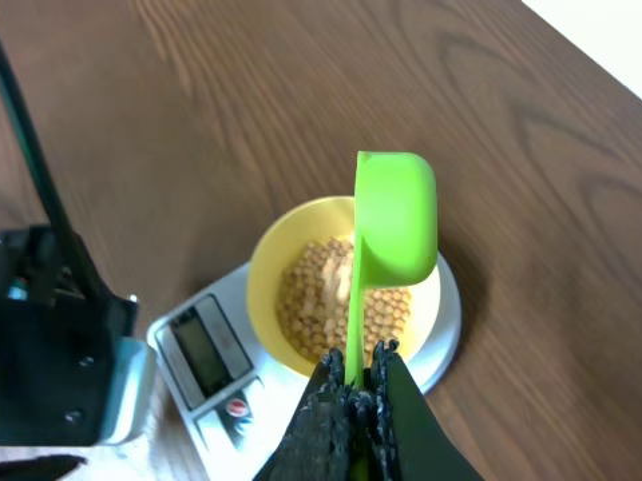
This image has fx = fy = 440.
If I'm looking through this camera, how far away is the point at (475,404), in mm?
around 309 millimeters
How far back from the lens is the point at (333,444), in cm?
around 6.3 centimeters
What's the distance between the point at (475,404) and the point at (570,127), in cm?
around 26.5 centimeters
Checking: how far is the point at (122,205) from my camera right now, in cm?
around 40.1 centimeters
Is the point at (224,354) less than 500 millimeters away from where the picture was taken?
yes
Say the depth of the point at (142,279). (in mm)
around 372 millimeters
